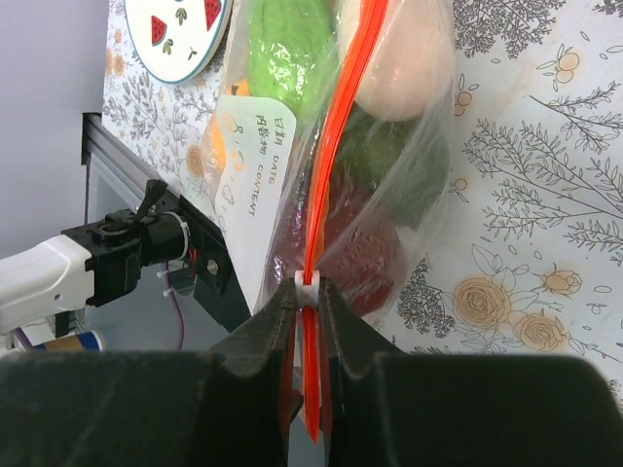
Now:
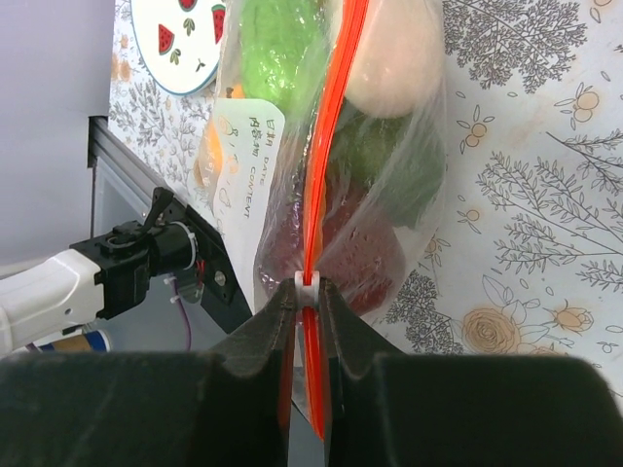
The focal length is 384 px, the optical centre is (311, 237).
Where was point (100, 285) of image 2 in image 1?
[91, 272]
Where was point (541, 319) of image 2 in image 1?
[531, 285]
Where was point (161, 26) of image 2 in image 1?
[153, 18]
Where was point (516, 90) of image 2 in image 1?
[499, 57]
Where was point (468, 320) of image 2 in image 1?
[459, 291]
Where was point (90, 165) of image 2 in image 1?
[83, 163]
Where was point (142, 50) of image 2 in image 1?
[136, 43]
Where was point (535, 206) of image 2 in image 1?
[521, 171]
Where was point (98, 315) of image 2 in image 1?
[88, 302]
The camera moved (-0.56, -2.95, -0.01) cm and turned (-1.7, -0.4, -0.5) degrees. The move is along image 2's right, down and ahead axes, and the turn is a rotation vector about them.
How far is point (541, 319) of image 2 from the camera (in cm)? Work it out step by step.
Same point in image 1: (531, 285)
Lens distortion: small
Corrected for the turn = (531, 285) rotated by (1.7, 0.4, 0.5) degrees = (533, 276)
Disparity in y = 276 - 319 = -43 px
Pixels from centre = 276 - 237 = 39 px
Depth = (focal length · move down - pixels from centre · move ahead) / disparity = (384 · (-2.95) - 39 · (-0.01)) / (-43) = (-1132.8 - (-0.39)) / (-43) = -1132.41 / (-43) = 26.3 cm
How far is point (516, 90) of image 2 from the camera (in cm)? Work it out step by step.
Same point in image 1: (499, 57)
Lens distortion: small
Corrected for the turn = (499, 57) rotated by (1.7, 0.4, 0.5) degrees = (507, 44)
Disparity in y = 44 - 90 = -46 px
Pixels from centre = 44 - 237 = -193 px
Depth = (focal length · move down - pixels from centre · move ahead) / disparity = (384 · (-2.95) - (-193) · (-0.01)) / (-46) = (-1132.8 - 1.93) / (-46) = -1134.73 / (-46) = 24.7 cm
